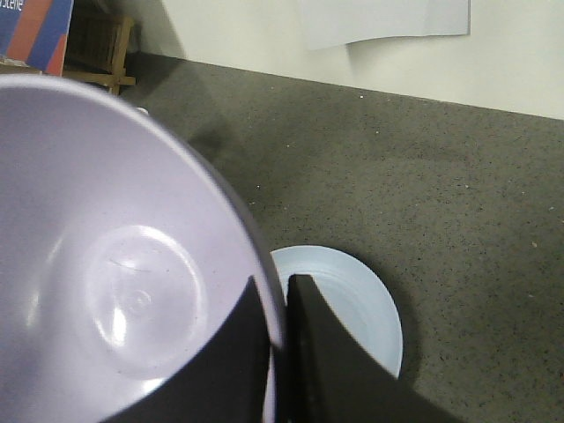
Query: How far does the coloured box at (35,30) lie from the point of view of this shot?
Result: Around 79.4cm.
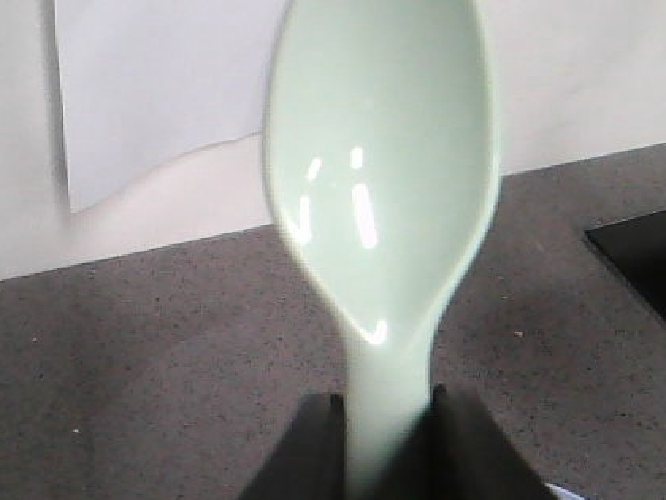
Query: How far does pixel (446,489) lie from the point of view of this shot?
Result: Around 9.9cm.
